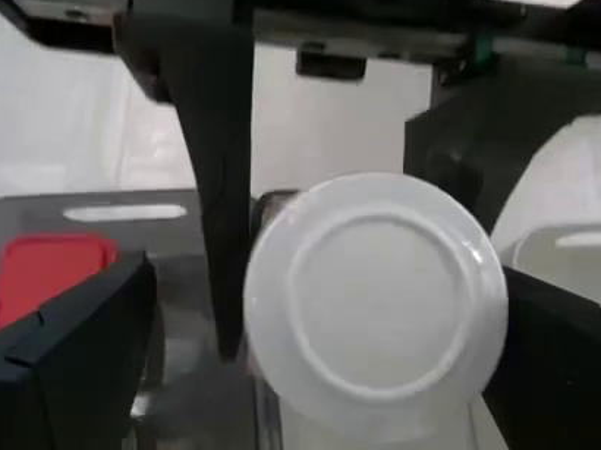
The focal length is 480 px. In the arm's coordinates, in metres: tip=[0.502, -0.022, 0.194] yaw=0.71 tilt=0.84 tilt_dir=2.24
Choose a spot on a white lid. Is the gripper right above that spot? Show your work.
White lid: at (375, 298)
Spot straight below the gripper: (298, 275)
Offset right in the picture ≈ 0.007 m
Offset up in the picture ≈ -0.015 m
Picture right, in the arm's axes = (cos(yaw), sin(yaw)) = (cos(0.71), sin(0.71)) = (0.758, 0.652)
Picture up, in the arm's axes = (-sin(yaw), cos(yaw)) = (-0.652, 0.758)
Move = offset right * picture right + offset up * picture up = 0.007 * (0.758, 0.652) + (-0.015) * (-0.652, 0.758) = (0.015, -0.007) m
New position = tip + move = (0.502, -0.022) + (0.015, -0.007) = (0.517, -0.029) m
Length of the move = sqrt(0.015^2 + (-0.007)^2) = 0.017 m
Lined up (within 0.02 m)? 0.017 < 0.02, so yes
